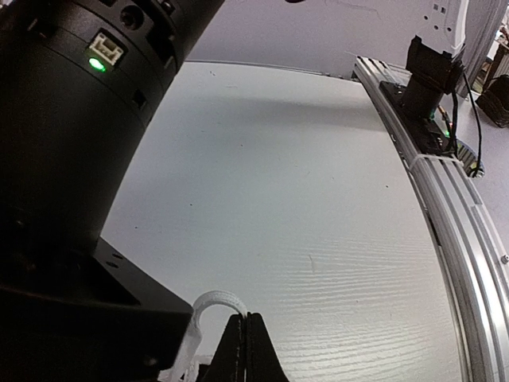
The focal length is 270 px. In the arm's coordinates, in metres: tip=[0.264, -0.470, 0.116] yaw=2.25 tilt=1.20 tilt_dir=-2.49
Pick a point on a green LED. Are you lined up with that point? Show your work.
Green LED: pixel (96, 64)
Where the gripper would land if lowered straight down: (237, 359)
Gap right in the image ~ -0.034 m
Gap up in the image ~ 0.023 m
Image right, in the arm's axes = (cos(yaw), sin(yaw)) = (cos(2.25), sin(2.25)) = (-0.628, 0.778)
Image up, in the arm's axes = (-sin(yaw), cos(yaw)) = (-0.778, -0.628)
Move = gap right * image right + gap up * image up = -0.034 * (-0.628, 0.778) + 0.023 * (-0.778, -0.628) = (0.003, -0.041) m
New position = tip + move = (0.264, -0.470) + (0.003, -0.041) = (0.267, -0.511) m
Distance to move = sqrt(0.003**2 + (-0.041)**2) = 0.041 m
Lined up (within 0.02 m)? 0.041 >= 0.02, so no
